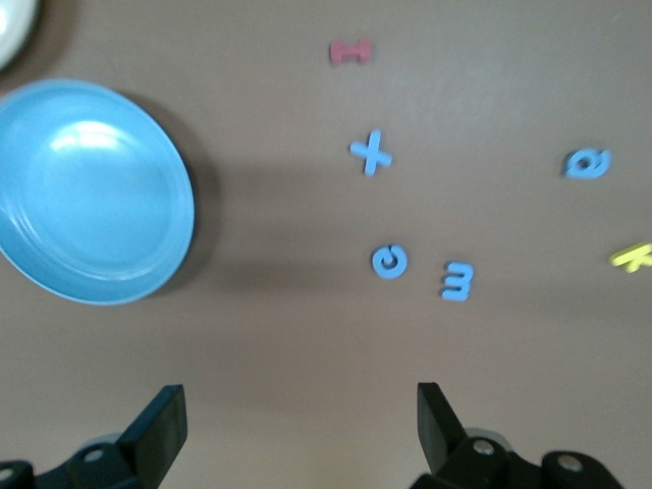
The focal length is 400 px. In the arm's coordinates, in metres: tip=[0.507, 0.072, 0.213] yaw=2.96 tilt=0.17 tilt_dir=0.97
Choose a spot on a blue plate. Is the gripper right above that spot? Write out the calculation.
Blue plate: at (98, 208)
Going straight down, the gripper lands at: (329, 248)
Error right in the picture ≈ -0.217 m
Error up in the picture ≈ 0.040 m
Picture right, in the arm's axes = (cos(yaw), sin(yaw)) = (cos(2.96), sin(2.96)) = (-0.984, 0.181)
Picture up, in the arm's axes = (-sin(yaw), cos(yaw)) = (-0.181, -0.984)
Move = error right · picture right + error up · picture up = -0.217 · (-0.984, 0.181) + 0.040 · (-0.181, -0.984) = (0.206, -0.079) m
Goal = tip + move = (0.507, 0.072) + (0.206, -0.079) = (0.713, -0.007) m
Length of the move = √(0.206² + (-0.079)²) = 0.221 m
Lined up (within 0.02 m)? 0.221 ≥ 0.02, so no
